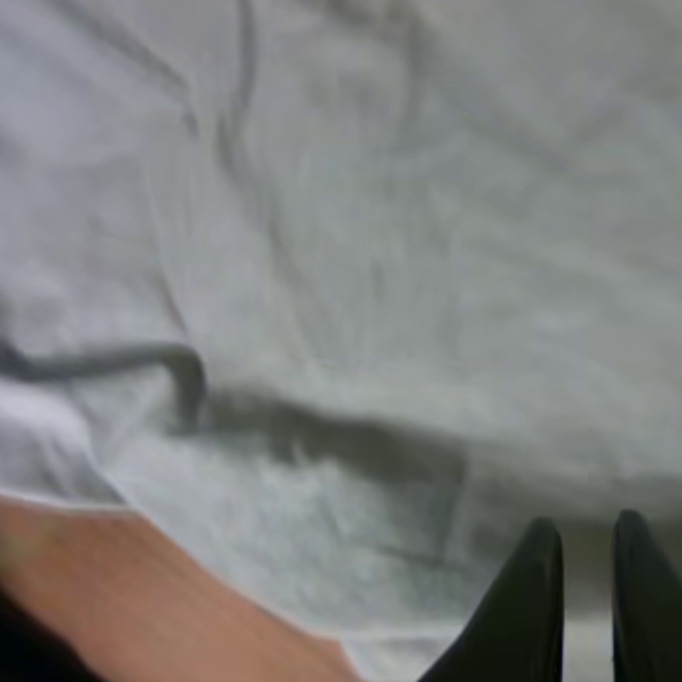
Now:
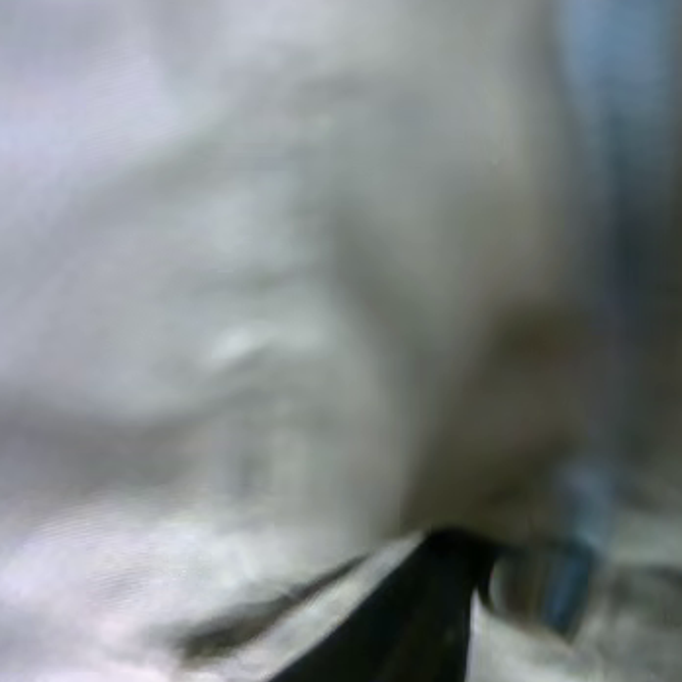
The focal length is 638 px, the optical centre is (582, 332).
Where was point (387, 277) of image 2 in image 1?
[539, 196]
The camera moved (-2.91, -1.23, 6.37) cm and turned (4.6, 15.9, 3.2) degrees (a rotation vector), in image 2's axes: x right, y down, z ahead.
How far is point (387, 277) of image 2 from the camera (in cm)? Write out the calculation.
Same point in image 1: (539, 196)
Lens distortion: small
With the camera's turn undone = (539, 196) rotated by (-4.6, -15.9, -3.2) degrees = (348, 250)
Parallax in x = 348 - 387 = -39 px
Pixels from centre = 348 - 582 = -234 px
Depth = (focal length * move right - pixels from centre * move ahead) / parallax = (638 * (-2.91) - (-234) * 6.37) / (-39) = (-1856.58 - (-1490.58)) / (-39) = -366 / (-39) = 9.4 cm
